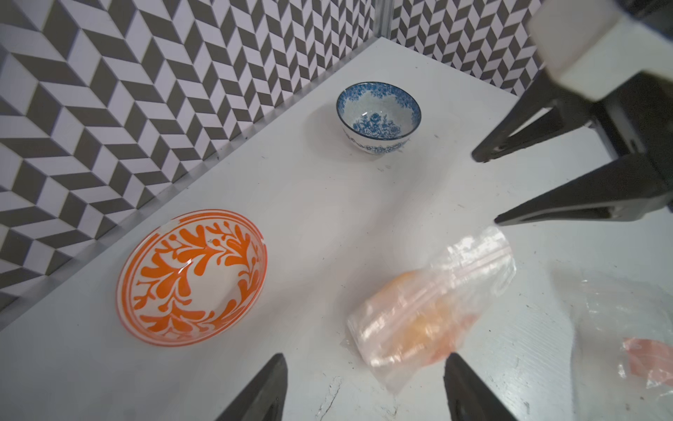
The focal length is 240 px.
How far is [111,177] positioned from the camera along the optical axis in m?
0.27

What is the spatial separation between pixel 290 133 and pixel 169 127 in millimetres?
156

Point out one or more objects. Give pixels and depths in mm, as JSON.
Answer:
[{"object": "blue-patterned bowl", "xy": [378, 116], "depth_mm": 383}, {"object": "orange-patterned bowl", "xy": [193, 276], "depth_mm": 252}]

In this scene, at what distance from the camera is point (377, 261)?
0.901 feet

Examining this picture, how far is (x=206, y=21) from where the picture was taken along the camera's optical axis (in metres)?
0.28

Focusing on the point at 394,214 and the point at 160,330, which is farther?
the point at 394,214

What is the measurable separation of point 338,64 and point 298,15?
0.14 m

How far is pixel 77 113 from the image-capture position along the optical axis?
0.738 ft

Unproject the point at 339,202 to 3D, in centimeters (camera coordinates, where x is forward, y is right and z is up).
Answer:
(31.1, -1.5, 2.2)

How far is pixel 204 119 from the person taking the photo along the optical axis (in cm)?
32.4

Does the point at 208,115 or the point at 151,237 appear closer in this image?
the point at 151,237

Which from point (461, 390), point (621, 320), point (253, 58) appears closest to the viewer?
point (461, 390)

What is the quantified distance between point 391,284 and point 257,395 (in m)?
0.21

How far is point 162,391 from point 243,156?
0.27 metres

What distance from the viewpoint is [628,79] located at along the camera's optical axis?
112 mm

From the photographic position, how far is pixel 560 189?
0.458ft

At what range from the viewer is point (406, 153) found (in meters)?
0.36

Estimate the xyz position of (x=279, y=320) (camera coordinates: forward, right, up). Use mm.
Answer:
(238, -72, -95)
